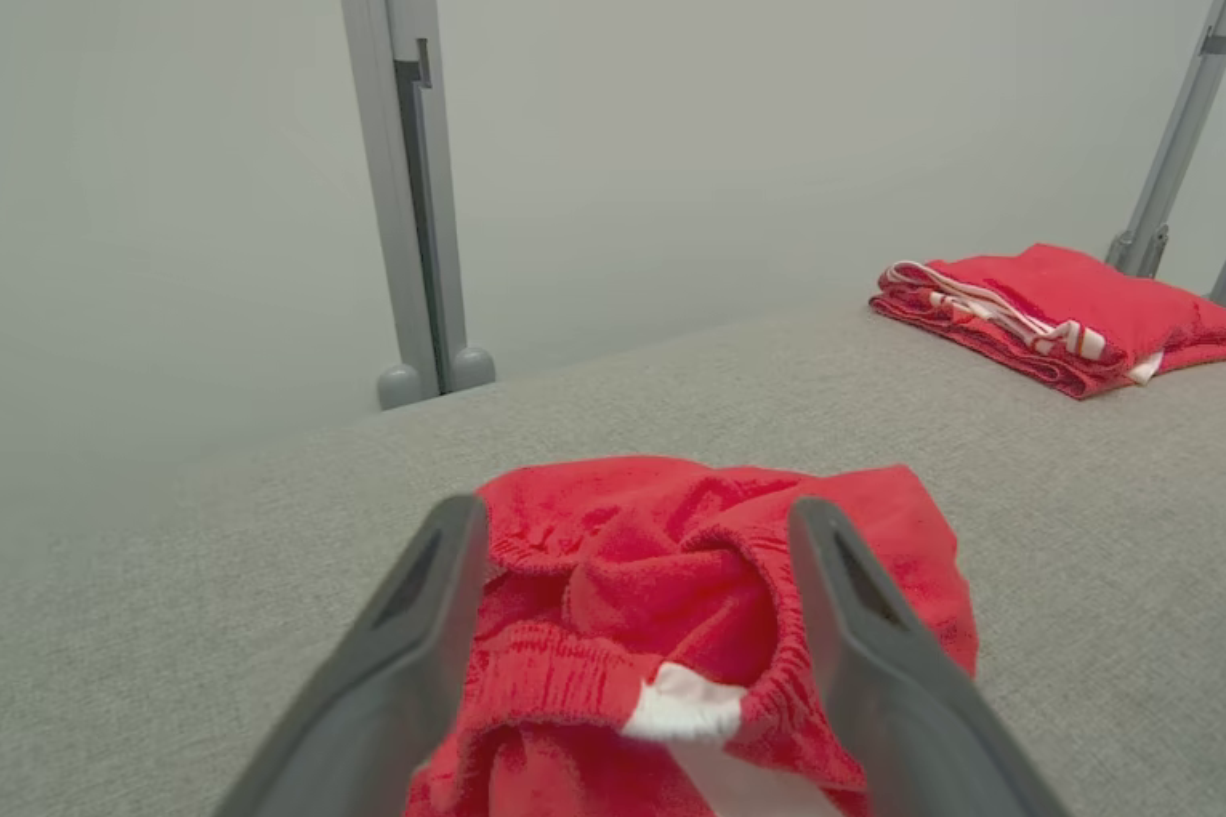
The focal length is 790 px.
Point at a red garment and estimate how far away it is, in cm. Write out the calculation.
Location: (1092, 327)
Opposite edges: (900, 262), (1189, 365)
Size in the image = √((1189 − 900)² + (365 − 262)²) = 307 px
Real size ≈ 18.6 cm
Distance = focal length × real size / size in the image = 790 × 18.6 / 307 = 47.9 cm
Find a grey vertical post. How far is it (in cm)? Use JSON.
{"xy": [1143, 239], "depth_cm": 111.3}
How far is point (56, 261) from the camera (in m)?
0.523
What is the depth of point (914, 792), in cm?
6.7
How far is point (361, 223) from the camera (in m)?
0.613
